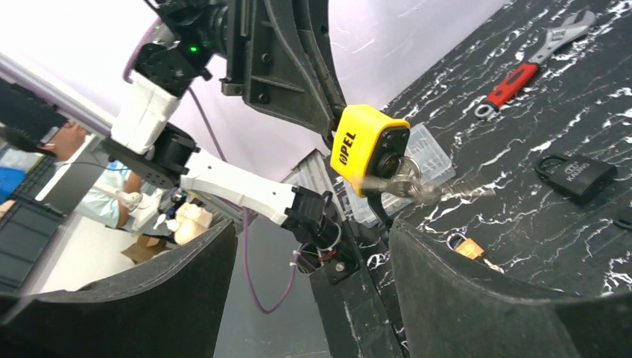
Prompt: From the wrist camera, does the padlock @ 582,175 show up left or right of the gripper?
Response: Right.

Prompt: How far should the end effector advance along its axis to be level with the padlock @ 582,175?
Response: 18.7 cm.

